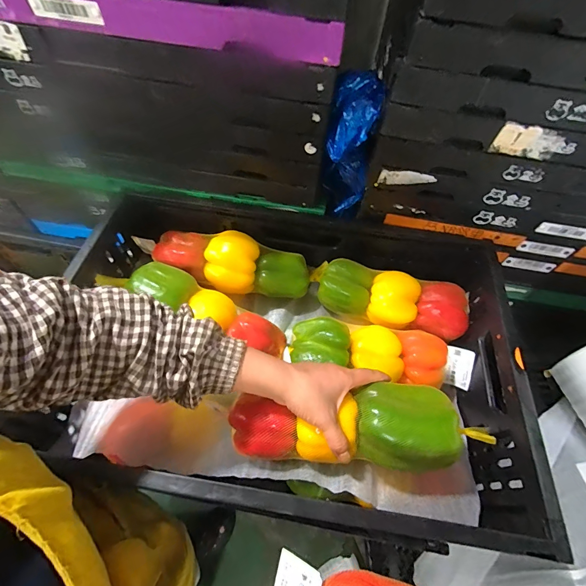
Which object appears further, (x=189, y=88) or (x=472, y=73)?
(x=189, y=88)

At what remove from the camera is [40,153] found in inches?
21.01

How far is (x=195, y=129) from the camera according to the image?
44.5 cm

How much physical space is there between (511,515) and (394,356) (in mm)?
213

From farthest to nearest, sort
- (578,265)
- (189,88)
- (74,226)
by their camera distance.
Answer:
(74,226)
(578,265)
(189,88)

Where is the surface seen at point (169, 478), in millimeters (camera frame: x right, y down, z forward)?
(-119, 178, 313)

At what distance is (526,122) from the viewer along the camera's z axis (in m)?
0.366

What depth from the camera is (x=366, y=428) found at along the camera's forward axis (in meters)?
0.364

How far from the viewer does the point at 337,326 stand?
46.7 centimetres

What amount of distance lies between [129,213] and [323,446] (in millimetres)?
453

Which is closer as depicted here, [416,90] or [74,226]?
[416,90]

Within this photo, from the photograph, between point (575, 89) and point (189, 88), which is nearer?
point (575, 89)

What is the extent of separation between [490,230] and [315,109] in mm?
321

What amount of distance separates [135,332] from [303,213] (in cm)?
31.7

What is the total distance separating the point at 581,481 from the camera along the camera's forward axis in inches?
20.05

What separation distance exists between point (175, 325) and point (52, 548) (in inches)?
6.87

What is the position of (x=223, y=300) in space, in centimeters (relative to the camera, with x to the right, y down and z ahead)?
(-10.6, 1.1, 49.6)

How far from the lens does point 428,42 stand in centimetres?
32.2

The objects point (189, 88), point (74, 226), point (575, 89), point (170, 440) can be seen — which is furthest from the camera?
point (74, 226)

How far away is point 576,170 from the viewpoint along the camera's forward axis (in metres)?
0.402

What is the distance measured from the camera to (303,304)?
0.594m

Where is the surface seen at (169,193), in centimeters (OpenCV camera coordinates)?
(-20.0, -16.1, 52.6)

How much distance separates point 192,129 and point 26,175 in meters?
0.357
